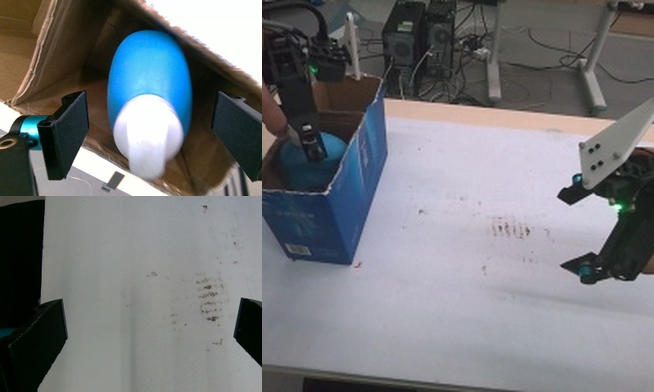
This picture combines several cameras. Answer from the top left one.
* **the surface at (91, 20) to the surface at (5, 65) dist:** 9 cm.
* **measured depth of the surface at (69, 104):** 8 cm.
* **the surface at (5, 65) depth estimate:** 15 cm.
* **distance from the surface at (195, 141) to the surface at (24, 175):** 16 cm.
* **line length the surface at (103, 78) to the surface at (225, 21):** 18 cm.
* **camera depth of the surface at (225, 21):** 23 cm.
